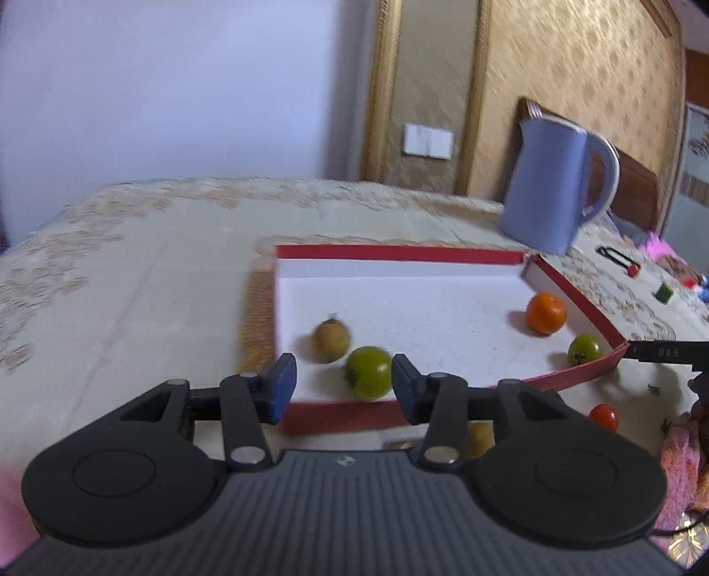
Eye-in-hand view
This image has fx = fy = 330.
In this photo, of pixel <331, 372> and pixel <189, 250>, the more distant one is pixel <189, 250>.
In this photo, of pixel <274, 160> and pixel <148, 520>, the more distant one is pixel <274, 160>.
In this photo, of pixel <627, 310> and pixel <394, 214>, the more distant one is pixel <394, 214>.
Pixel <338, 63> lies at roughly 32.5 inches from the camera.
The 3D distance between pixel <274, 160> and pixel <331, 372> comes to 32.8 inches.
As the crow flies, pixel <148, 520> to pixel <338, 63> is 41.0 inches.
